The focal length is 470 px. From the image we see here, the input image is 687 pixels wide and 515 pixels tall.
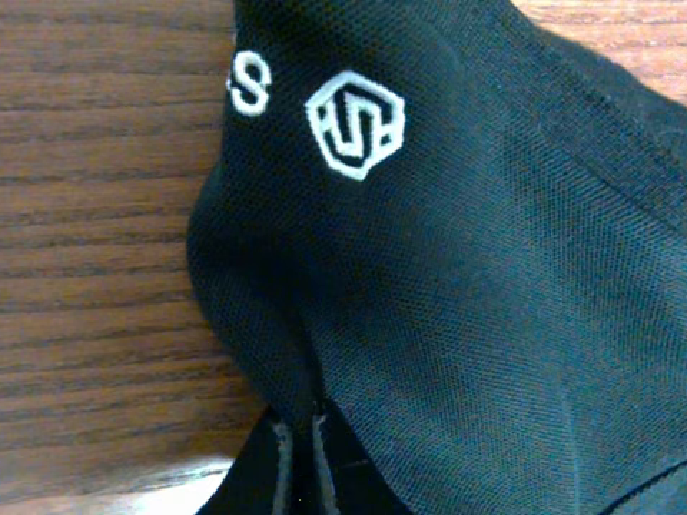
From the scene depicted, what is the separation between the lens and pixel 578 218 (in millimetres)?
116

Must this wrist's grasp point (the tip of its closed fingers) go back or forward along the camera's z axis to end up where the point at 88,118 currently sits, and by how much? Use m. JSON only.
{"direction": "back", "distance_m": 0.017}

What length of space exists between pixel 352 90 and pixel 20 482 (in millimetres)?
96

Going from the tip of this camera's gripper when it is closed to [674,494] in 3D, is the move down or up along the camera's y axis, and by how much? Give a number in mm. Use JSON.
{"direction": "down", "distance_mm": 35}

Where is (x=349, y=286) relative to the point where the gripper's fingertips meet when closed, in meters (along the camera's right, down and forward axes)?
(0.010, -0.028, 0.001)

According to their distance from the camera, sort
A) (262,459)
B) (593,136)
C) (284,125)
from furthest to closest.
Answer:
(593,136) > (284,125) > (262,459)

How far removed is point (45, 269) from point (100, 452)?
0.037 m

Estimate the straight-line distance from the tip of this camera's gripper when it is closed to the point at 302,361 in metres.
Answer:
0.012

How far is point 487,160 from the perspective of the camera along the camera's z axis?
10.5 centimetres

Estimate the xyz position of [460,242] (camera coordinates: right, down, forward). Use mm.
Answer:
(25, -3, 105)

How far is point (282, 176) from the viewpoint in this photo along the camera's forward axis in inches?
3.44

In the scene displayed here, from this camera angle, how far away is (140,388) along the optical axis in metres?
0.086

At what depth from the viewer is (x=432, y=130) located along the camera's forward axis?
0.097m

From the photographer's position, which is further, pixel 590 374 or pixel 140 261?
pixel 590 374

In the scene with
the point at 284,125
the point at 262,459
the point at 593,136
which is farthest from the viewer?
the point at 593,136

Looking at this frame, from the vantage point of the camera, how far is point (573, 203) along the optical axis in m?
0.114

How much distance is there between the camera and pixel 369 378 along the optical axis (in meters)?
0.102

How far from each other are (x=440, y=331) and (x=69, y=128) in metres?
0.084

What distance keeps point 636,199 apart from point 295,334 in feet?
0.290

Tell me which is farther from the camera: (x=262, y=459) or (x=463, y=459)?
(x=463, y=459)

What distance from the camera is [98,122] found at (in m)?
0.078

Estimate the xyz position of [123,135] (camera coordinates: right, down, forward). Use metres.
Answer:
(-0.039, -0.022, 0.080)

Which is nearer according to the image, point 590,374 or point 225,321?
point 225,321

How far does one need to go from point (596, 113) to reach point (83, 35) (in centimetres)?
10.7

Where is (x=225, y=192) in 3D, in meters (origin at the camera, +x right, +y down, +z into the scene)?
(-0.022, -0.012, 0.086)

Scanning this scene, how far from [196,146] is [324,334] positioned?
45 mm

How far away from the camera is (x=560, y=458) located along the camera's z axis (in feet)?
0.410
